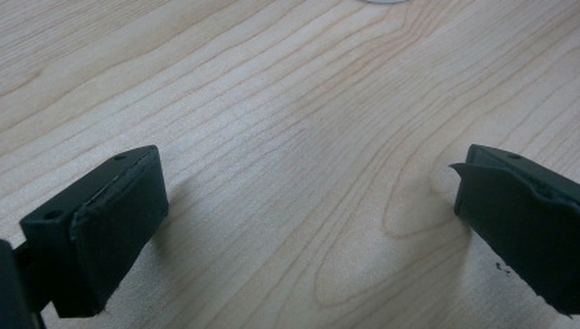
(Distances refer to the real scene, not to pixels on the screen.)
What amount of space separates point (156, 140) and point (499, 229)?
4.40 inches

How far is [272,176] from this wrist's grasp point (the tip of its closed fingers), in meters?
0.017

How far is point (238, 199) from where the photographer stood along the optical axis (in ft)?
0.341

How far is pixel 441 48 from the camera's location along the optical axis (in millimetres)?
126

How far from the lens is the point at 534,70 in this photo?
0.123 m

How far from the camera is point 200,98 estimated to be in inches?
4.59

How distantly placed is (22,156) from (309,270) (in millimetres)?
112

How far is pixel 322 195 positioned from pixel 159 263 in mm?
59

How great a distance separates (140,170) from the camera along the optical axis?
7.5 cm

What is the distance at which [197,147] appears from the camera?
110mm

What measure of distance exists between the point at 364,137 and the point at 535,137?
66mm

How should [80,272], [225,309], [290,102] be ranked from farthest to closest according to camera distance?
[290,102], [225,309], [80,272]

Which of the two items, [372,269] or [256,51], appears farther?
[256,51]

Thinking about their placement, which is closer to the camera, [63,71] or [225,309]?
[225,309]

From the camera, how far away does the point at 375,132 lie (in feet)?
0.369

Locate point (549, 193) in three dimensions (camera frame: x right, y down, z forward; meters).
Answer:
(0.054, 0.006, 0.061)

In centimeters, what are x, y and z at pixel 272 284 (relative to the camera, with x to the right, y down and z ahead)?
(-0.6, 3.8, 9.5)

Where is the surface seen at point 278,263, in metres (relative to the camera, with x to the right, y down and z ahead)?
(-0.004, 0.032, 0.097)

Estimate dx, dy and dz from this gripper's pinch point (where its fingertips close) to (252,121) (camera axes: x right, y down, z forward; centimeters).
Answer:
(-2.4, -1.8, 0.2)

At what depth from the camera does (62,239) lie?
5.3cm

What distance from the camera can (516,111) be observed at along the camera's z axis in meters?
0.117

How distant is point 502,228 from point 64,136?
0.145 metres

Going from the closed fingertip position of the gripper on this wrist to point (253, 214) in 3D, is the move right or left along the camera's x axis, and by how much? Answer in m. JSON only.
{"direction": "left", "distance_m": 0.022}

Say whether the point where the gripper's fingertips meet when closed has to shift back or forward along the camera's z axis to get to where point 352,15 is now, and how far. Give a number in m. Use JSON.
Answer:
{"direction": "forward", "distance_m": 0.019}

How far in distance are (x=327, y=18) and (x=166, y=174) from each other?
0.308ft

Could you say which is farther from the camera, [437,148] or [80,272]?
[437,148]

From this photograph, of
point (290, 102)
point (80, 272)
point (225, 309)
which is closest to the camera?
point (80, 272)
